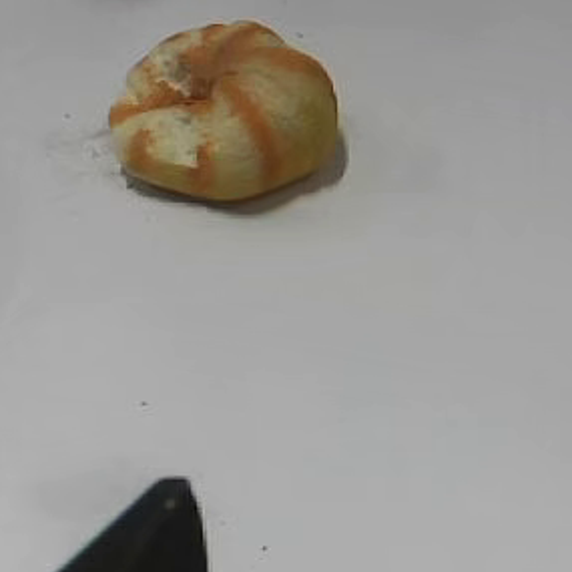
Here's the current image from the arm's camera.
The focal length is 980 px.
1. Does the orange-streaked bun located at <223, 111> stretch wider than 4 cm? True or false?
True.
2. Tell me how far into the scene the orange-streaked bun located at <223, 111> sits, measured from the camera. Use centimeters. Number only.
42.2
